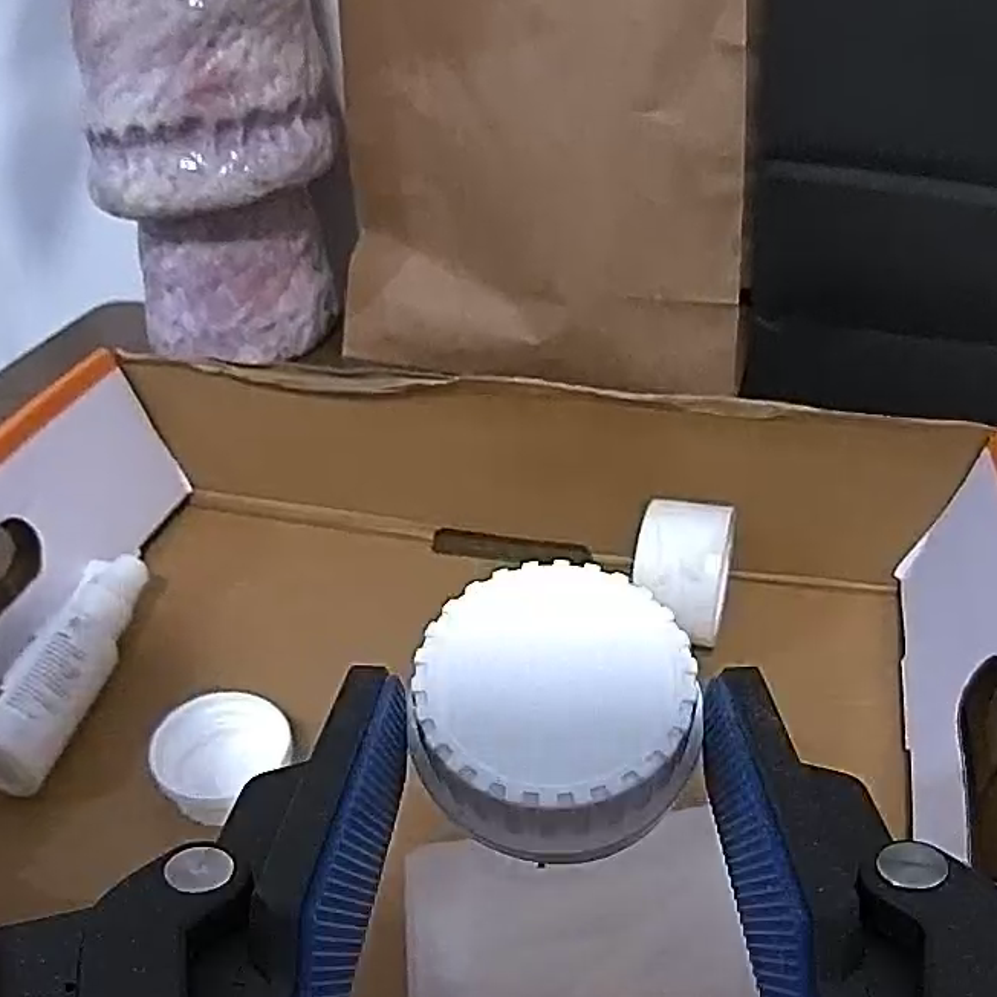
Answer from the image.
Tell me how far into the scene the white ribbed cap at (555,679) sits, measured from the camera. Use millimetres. 116 mm
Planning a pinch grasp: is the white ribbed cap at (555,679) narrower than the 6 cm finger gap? yes
